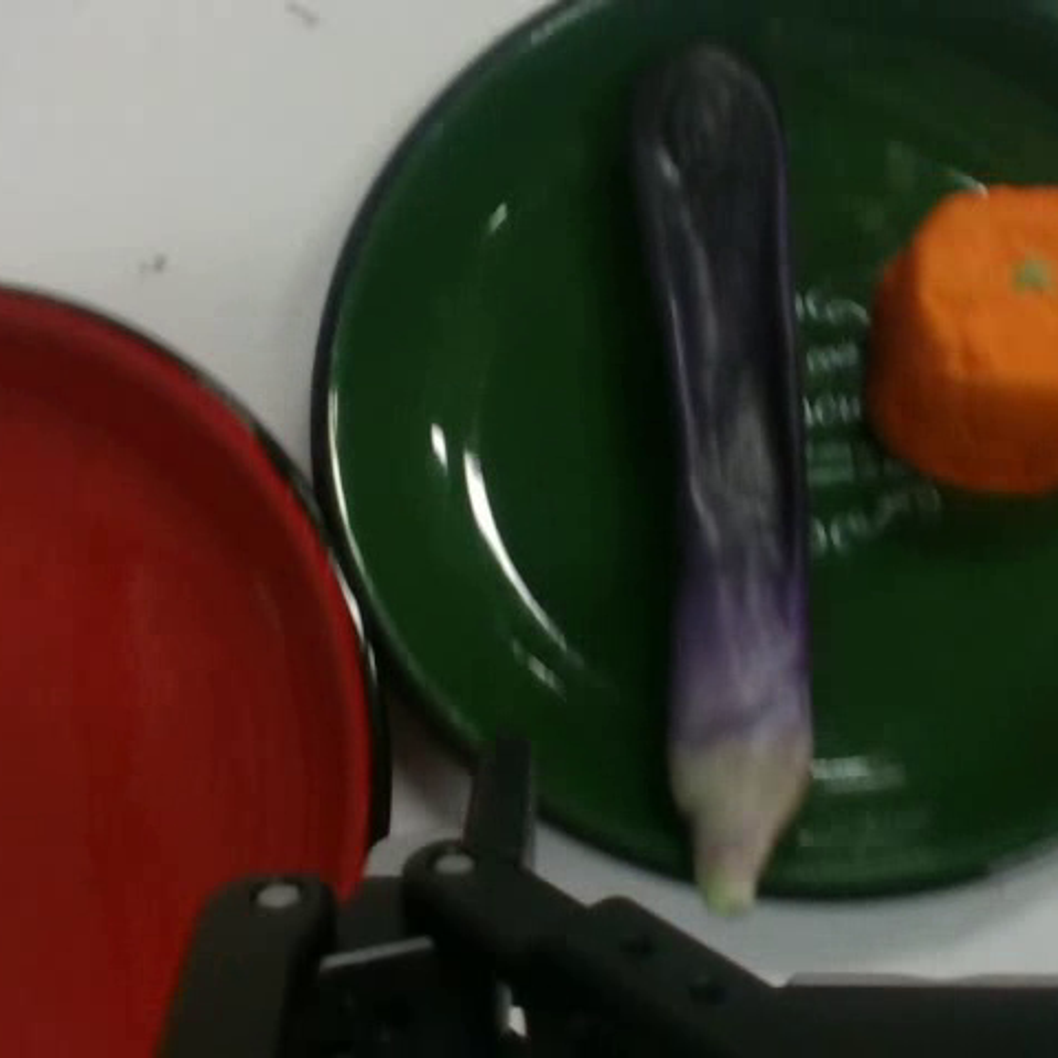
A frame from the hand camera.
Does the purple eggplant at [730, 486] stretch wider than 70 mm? No.
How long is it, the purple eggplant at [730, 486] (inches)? 7.6
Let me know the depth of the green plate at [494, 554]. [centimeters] 31.6
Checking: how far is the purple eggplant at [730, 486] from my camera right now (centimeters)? 28.6
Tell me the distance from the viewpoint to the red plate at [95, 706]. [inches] 12.6
